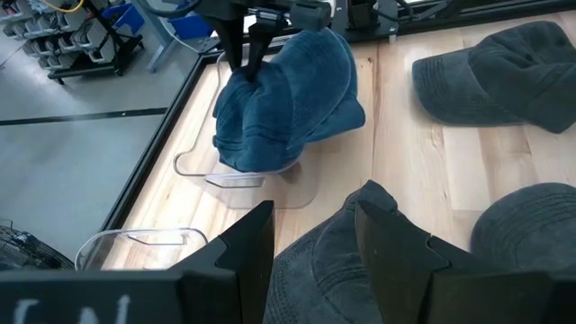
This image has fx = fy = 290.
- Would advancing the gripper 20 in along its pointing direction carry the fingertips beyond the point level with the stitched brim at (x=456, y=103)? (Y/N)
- Y
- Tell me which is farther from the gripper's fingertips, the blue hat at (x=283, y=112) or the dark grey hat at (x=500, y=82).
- the dark grey hat
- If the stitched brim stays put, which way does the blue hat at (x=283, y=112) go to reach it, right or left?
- right
